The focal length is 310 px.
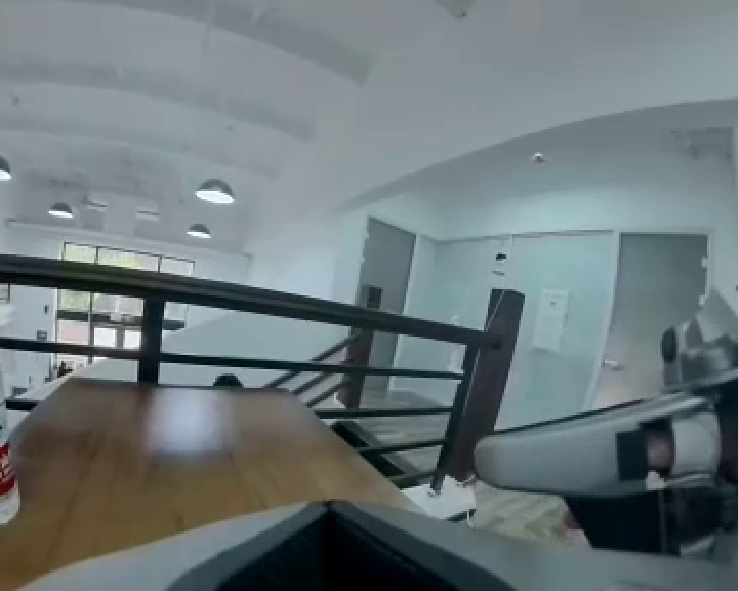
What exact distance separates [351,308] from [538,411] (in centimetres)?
305.1

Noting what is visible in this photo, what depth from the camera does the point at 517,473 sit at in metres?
0.11

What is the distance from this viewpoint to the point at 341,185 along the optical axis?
137.44 inches

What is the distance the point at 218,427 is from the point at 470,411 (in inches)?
59.05

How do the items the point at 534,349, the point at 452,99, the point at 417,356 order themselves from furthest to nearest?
the point at 417,356 → the point at 534,349 → the point at 452,99

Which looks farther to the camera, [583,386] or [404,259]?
[404,259]

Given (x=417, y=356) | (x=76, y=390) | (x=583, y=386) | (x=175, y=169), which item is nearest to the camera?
(x=76, y=390)

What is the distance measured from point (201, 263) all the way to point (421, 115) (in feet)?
17.92

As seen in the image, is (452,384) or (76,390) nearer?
(76,390)

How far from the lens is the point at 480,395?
1.66 metres

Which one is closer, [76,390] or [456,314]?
[76,390]

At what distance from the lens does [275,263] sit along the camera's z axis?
537.6 centimetres

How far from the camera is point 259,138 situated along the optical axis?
4341mm

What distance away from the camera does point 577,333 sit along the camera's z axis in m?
2.98

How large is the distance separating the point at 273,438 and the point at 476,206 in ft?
13.95

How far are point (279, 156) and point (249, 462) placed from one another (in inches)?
205.54

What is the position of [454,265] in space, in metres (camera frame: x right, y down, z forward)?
(1.199, -0.431, 4.442)

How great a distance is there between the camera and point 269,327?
232.3cm

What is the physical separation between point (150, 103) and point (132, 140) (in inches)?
39.49

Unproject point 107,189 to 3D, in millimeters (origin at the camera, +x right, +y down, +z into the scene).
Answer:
(-4756, -2226, 4603)

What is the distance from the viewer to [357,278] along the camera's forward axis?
13.236 feet

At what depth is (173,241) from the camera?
569.5 cm

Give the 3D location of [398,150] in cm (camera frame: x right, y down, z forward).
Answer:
(27.6, -126.6, 269.6)
